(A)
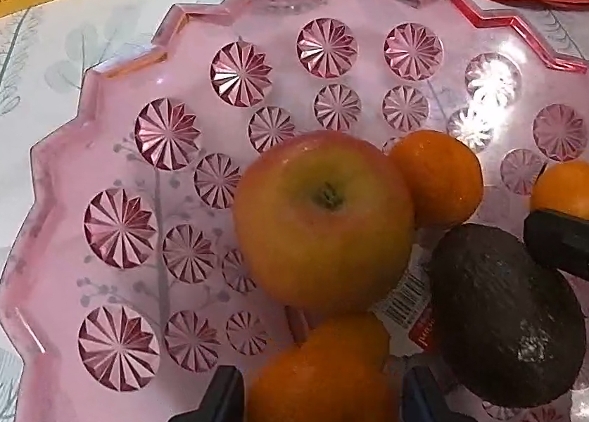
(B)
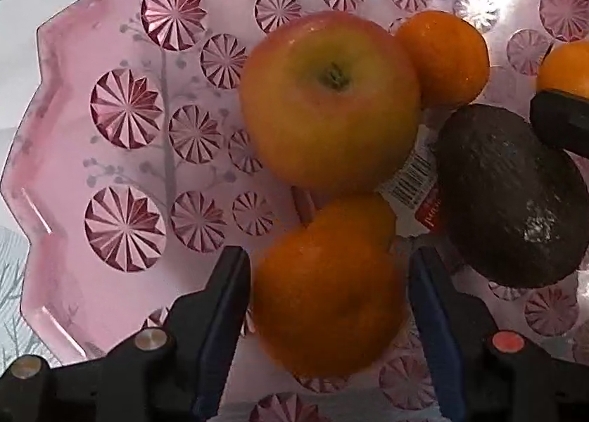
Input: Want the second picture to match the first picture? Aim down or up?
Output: up
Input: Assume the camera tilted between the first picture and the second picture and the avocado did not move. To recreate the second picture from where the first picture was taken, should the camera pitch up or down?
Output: down
